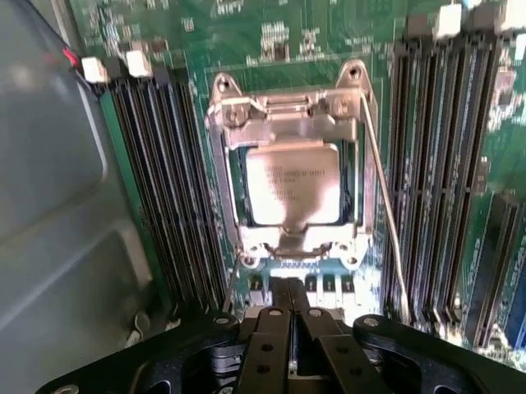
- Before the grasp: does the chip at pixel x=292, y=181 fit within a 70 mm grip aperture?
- Yes.
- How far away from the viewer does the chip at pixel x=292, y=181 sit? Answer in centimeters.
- Maybe 15.3 cm.
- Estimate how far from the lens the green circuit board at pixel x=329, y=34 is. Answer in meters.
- Around 0.131 m.
